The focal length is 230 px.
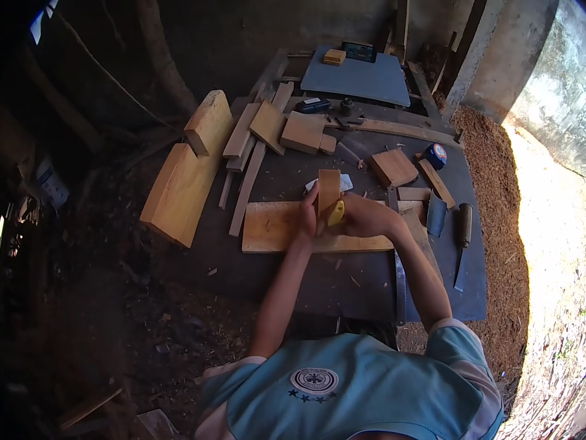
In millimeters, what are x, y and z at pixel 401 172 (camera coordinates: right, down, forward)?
(261, -116, 493)

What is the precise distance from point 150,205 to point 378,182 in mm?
508

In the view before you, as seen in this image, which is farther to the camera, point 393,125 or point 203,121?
point 393,125

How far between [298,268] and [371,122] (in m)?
0.48

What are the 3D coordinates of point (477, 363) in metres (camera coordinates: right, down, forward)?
(0.216, 0.171, 0.157)

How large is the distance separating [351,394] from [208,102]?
0.61m

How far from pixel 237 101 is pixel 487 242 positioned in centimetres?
157.0

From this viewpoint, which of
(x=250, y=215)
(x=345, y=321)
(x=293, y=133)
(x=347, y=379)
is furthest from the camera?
(x=293, y=133)

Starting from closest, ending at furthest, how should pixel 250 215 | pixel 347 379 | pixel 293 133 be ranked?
pixel 347 379
pixel 250 215
pixel 293 133

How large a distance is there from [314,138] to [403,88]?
19.94 inches

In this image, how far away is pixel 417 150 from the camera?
55.4cm

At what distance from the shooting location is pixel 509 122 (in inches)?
45.10

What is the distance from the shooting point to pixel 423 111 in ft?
2.22

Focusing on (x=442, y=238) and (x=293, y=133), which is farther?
(x=293, y=133)

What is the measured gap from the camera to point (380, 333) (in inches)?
15.93

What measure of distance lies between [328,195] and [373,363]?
0.984 feet

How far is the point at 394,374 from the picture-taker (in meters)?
0.19

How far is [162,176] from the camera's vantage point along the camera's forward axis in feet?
1.27

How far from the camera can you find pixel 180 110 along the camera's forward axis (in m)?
1.20

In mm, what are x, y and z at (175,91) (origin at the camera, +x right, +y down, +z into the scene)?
(-729, -780, 1071)

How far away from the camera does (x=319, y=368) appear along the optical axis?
0.23 metres

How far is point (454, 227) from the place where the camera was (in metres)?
0.45
